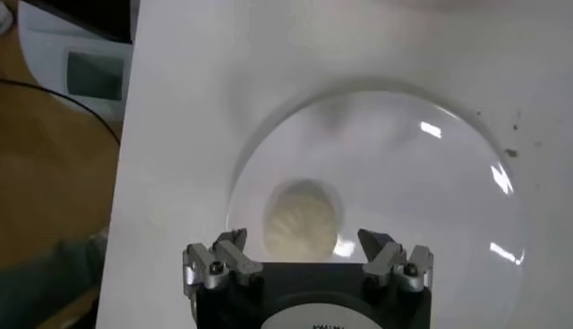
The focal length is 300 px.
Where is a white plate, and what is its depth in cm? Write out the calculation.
Pixel: (410, 169)
Endpoints: (257, 148), (523, 249)
Size in pixels = sqrt((523 - 257)^2 + (249 - 148)^2) = 285 px
Physical size: about 30.4 cm
Distance from the camera = focal length * physical size / size in pixels = 300 * 30.4 / 285 = 32.0 cm
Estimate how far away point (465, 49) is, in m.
0.331
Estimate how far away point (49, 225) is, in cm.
108.6
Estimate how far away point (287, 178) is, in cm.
32.4
